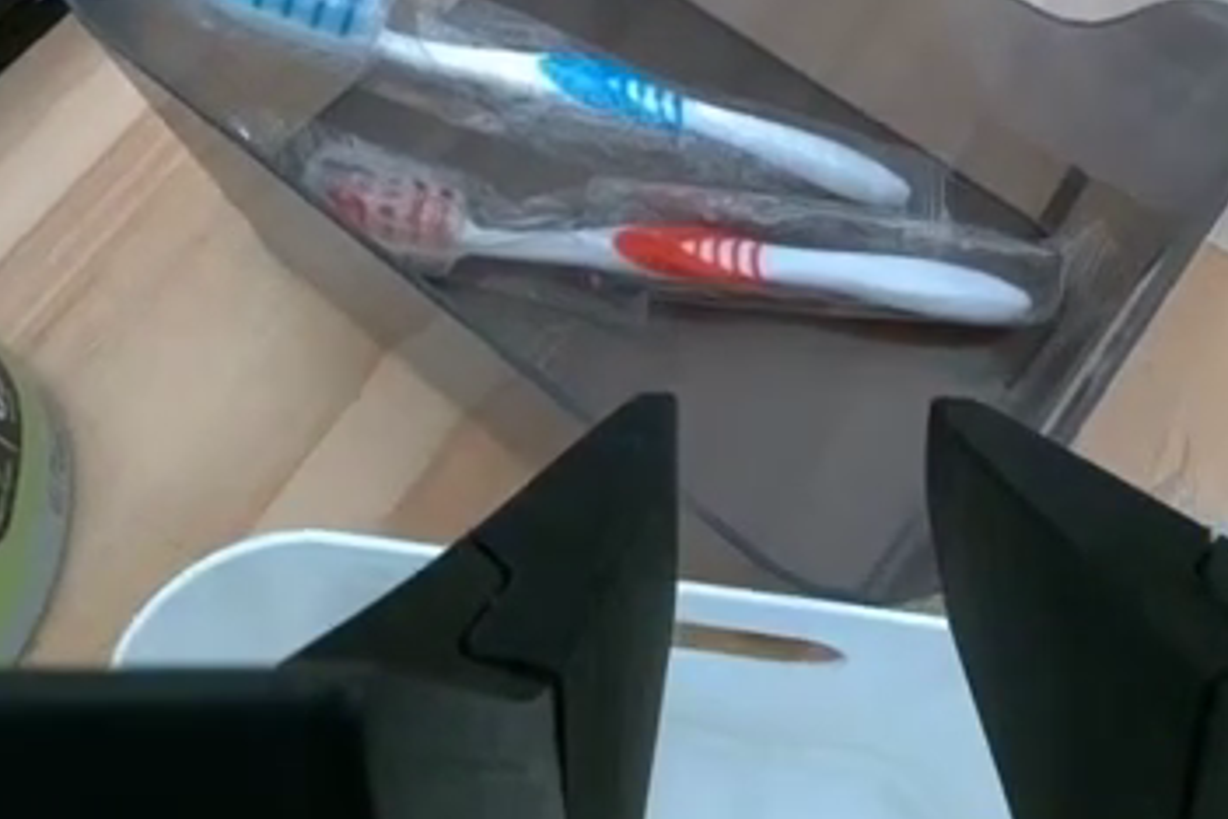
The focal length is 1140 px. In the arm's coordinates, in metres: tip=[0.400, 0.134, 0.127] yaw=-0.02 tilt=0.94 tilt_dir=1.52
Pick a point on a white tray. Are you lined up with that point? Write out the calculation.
White tray: pixel (767, 705)
Going straight down, the gripper lands at: (739, 702)
Error right in the image ≈ 0.005 m
Error up in the image ≈ 0.000 m
Image right, in the arm's axes = (cos(yaw), sin(yaw)) = (cos(-0.02), sin(-0.02)) = (1.000, -0.020)
Image up, in the arm's axes = (-sin(yaw), cos(yaw)) = (0.020, 1.000)
Move = error right × image right + error up × image up = 0.005 × (1.000, -0.020) + 0.000 × (0.020, 1.000) = (0.005, 0.000) m
New position = tip + move = (0.400, 0.134) + (0.005, 0.000) = (0.405, 0.134) m
Distance to move = √(0.005² + 0.000²) = 0.005 m
Lined up (within 0.02 m)? 0.005 < 0.02, so yes
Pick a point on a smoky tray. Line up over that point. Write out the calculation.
Smoky tray: pixel (1170, 75)
Going straight down, the gripper lands at: (739, 702)
Error right in the image ≈ 0.083 m
Error up in the image ≈ 0.108 m
Image right, in the arm's axes = (cos(yaw), sin(yaw)) = (cos(-0.02), sin(-0.02)) = (1.000, -0.020)
Image up, in the arm's axes = (-sin(yaw), cos(yaw)) = (0.020, 1.000)
Move = error right × image right + error up × image up = 0.083 × (1.000, -0.020) + 0.108 × (0.020, 1.000) = (0.085, 0.106) m
New position = tip + move = (0.400, 0.134) + (0.085, 0.106) = (0.485, 0.240) m
Distance to move = √(0.085² + 0.106²) = 0.136 m
Already lined up (within 0.02 m)? 0.136 ≥ 0.02, so no
